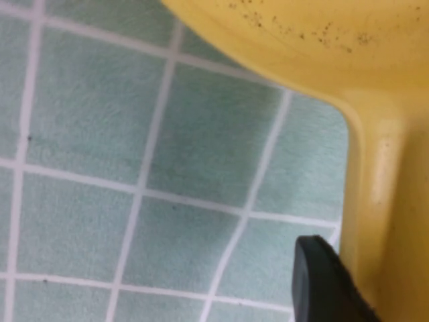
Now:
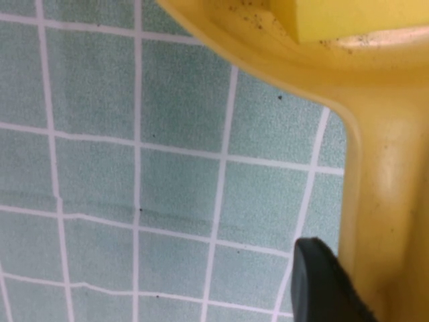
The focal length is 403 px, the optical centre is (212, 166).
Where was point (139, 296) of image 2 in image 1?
[17, 281]
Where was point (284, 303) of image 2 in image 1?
[223, 283]
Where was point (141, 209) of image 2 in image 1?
[30, 137]
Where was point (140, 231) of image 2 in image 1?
[26, 173]
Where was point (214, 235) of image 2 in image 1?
[143, 182]
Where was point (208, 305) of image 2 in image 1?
[120, 291]
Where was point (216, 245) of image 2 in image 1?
[144, 197]
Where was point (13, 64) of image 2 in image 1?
out of view
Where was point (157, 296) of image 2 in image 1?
[45, 281]
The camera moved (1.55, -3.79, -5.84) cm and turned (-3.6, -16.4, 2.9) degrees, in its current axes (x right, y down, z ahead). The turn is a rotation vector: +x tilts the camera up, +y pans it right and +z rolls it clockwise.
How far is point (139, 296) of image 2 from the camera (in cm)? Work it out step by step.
In image 1: (17, 281)
Lens distortion: small
Corrected for the turn = (17, 281) rotated by (3.6, 16.4, -2.9) degrees = (152, 251)
Parallax in y = 251 - 296 = -45 px
Pixels from centre = 251 - 166 = 85 px
Depth = (focal length * move down - pixels from centre * move ahead) / parallax = (403 * (-3.79) - 85 * (-5.84)) / (-45) = (-1527.37 - (-496.4)) / (-45) = -1030.97 / (-45) = 22.9 cm
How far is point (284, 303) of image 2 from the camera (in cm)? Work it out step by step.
In image 1: (223, 283)
Lens distortion: small
Corrected for the turn = (223, 283) rotated by (3.6, 16.4, -2.9) degrees = (347, 257)
Parallax in x = 347 - 284 = 63 px
Pixels from centre = 347 - 212 = 135 px
Depth = (focal length * move right - pixels from centre * move ahead) / parallax = (403 * 1.55 - 135 * (-5.84)) / 63 = (624.65 - (-788.4)) / 63 = 1413.05 / 63 = 22.4 cm
